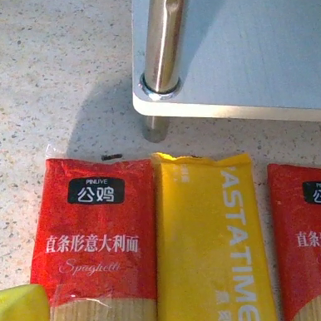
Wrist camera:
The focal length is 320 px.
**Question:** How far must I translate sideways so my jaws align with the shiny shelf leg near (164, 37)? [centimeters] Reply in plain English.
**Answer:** I need to move sideways to line up with the shiny shelf leg near (164, 37), and the move is 1.6 centimeters to the left.

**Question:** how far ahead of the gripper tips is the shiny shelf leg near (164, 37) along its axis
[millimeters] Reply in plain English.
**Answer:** Counting only the direction the gripper points, the shiny shelf leg near (164, 37) is ahead of the jaw tips by 145 millimeters.

